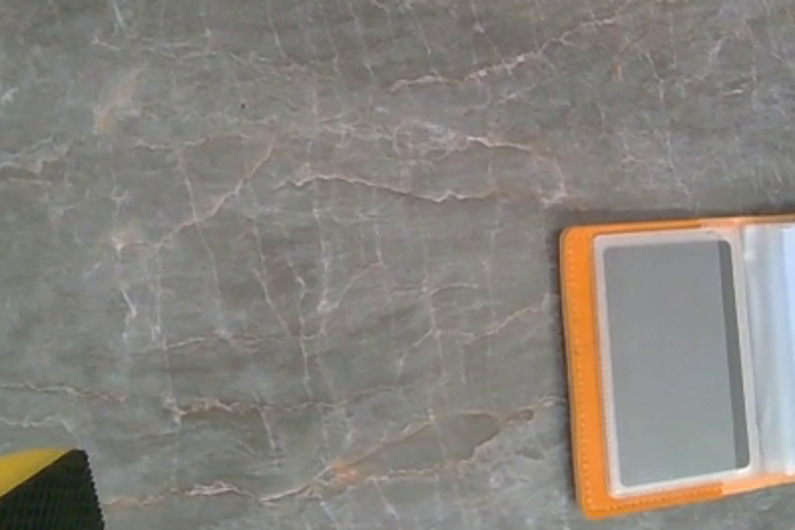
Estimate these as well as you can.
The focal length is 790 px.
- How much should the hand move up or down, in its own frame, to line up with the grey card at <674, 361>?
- Go 4.2 inches down.
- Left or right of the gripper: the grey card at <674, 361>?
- I'd say right.
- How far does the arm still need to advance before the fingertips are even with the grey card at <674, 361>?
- 6.5 inches ahead.
